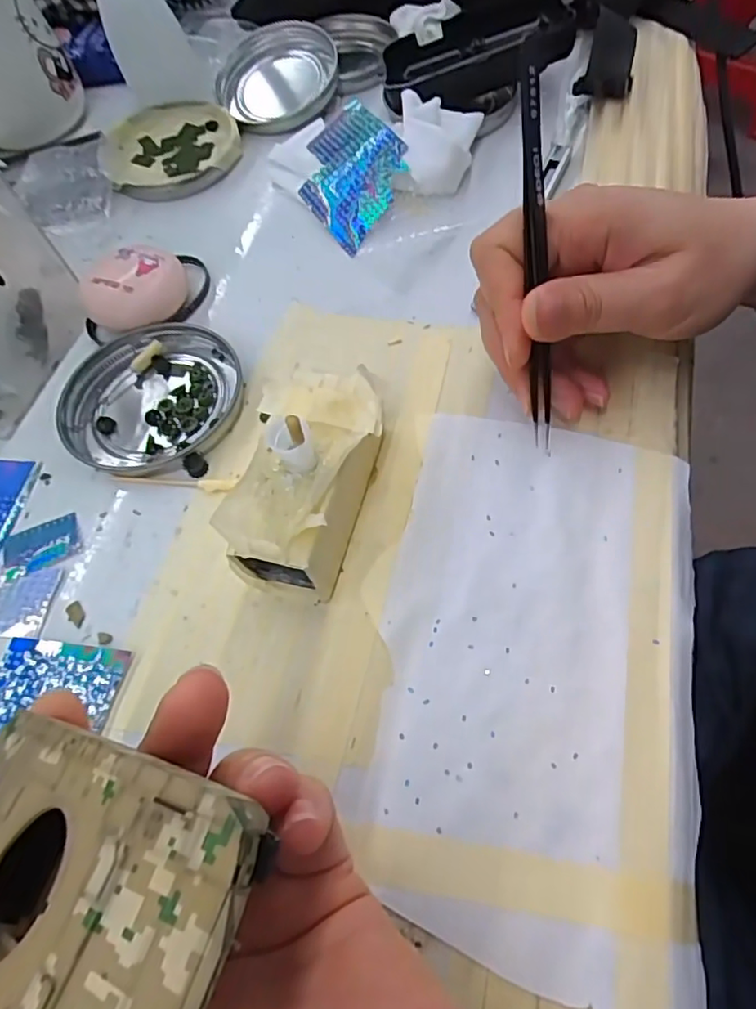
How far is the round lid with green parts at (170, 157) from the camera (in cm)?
34.4
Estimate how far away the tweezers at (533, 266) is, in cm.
20.9
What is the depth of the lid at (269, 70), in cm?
35.5
